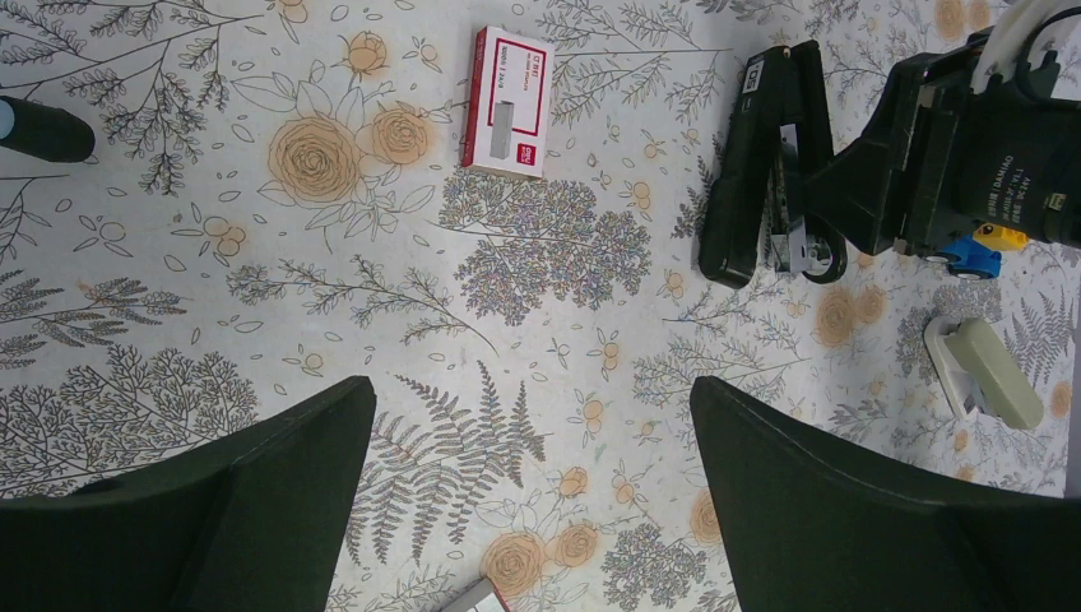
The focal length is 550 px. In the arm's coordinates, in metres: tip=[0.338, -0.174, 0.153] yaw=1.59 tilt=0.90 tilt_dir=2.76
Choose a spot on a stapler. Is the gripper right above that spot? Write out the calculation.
Stapler: at (762, 166)
Where the gripper would land: (415, 331)
Offset right in the picture ~ 0.207 m
Offset up in the picture ~ 0.094 m
Picture right, in the arm's axes = (cos(yaw), sin(yaw)) = (cos(1.59), sin(1.59)) = (-0.019, 1.000)
Picture up, in the arm's axes = (-sin(yaw), cos(yaw)) = (-1.000, -0.019)
Move = offset right * picture right + offset up * picture up = 0.207 * (-0.019, 1.000) + 0.094 * (-1.000, -0.019) = (-0.098, 0.205) m
Goal = tip + move = (0.338, -0.174) + (-0.098, 0.205) = (0.240, 0.031) m
Distance to move = sqrt((-0.098)**2 + 0.205**2) = 0.227 m
Lined up (within 0.02 m)? 0.227 >= 0.02, so no
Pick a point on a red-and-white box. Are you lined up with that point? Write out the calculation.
Red-and-white box: at (509, 100)
Where the gripper would land: (415, 331)
Offset right in the picture ~ 0.043 m
Offset up in the picture ~ 0.114 m
Picture right, in the arm's axes = (cos(yaw), sin(yaw)) = (cos(1.59), sin(1.59)) = (-0.019, 1.000)
Picture up, in the arm's axes = (-sin(yaw), cos(yaw)) = (-1.000, -0.019)
Move = offset right * picture right + offset up * picture up = 0.043 * (-0.019, 1.000) + 0.114 * (-1.000, -0.019) = (-0.115, 0.041) m
Goal = tip + move = (0.338, -0.174) + (-0.115, 0.041) = (0.223, -0.133) m
Distance to move = sqrt((-0.115)**2 + 0.041**2) = 0.122 m
Lined up (within 0.02 m)? 0.122 >= 0.02, so no
